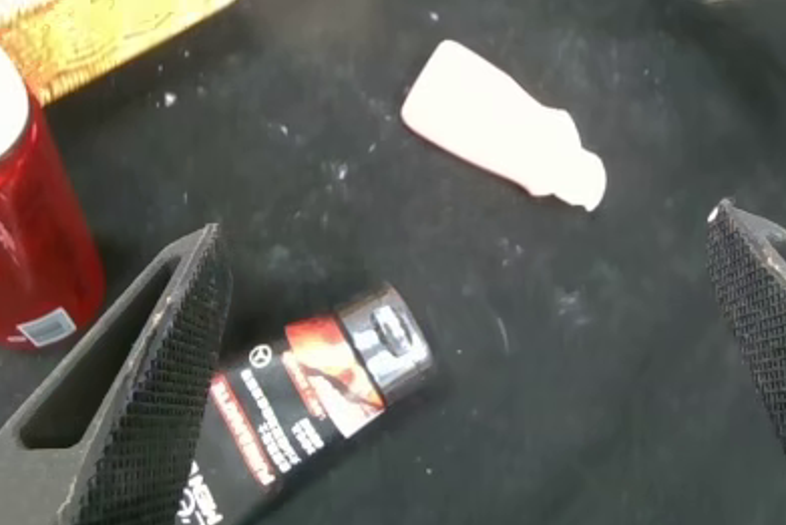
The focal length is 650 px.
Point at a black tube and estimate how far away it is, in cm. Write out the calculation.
Pixel: (300, 391)
Edges: (231, 357), (311, 458)
Apparent span = √((311 − 231)² + (458 − 357)²) = 129 px
True span ≈ 5.1 cm
Distance from the camera = focal length × true span ÷ apparent span = 650 × 5.1 ÷ 129 = 25.7 cm
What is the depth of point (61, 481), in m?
0.071
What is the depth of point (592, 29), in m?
0.419
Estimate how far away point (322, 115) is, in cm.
34.2
